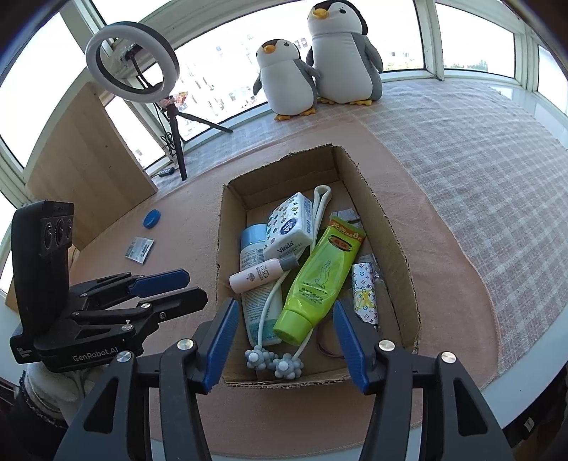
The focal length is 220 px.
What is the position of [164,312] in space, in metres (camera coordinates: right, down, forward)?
(-0.084, 0.046, 0.130)

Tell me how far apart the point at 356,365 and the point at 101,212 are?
2.626 feet

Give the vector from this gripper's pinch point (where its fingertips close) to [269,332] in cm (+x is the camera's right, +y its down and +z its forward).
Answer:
(-1.6, 4.8, 7.4)

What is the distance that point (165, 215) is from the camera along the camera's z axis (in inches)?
17.28

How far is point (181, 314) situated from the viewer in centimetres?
14.1

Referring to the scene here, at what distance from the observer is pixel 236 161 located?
1.446 feet

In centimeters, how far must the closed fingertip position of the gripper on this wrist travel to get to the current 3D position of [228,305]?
3.9

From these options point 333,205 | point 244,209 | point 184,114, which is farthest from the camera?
point 184,114

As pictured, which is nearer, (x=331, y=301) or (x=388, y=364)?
(x=388, y=364)

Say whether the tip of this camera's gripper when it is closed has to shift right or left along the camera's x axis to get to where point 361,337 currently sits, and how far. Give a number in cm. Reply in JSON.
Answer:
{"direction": "right", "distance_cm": 3.1}

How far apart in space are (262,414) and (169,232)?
36.4 centimetres

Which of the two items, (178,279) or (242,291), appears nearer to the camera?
(178,279)

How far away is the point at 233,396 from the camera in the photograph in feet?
0.669

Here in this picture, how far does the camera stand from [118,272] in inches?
16.15

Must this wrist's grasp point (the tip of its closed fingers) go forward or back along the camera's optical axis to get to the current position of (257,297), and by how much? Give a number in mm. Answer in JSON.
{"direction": "forward", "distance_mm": 92}

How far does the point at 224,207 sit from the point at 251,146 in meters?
0.257

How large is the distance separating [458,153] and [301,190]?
0.294 meters

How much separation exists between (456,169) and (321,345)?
0.329m

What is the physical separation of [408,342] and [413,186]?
21.2 cm

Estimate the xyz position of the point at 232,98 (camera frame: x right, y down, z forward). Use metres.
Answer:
(-0.150, -0.422, 0.511)

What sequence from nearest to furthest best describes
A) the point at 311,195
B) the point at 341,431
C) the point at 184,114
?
the point at 341,431 < the point at 311,195 < the point at 184,114

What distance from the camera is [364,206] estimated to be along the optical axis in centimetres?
23.6

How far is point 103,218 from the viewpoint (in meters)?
0.546

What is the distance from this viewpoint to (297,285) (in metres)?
0.195

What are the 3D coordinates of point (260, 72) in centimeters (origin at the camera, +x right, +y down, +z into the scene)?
(-5.9, -41.7, 40.2)

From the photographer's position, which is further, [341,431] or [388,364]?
[341,431]

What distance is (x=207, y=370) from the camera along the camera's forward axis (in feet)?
0.217
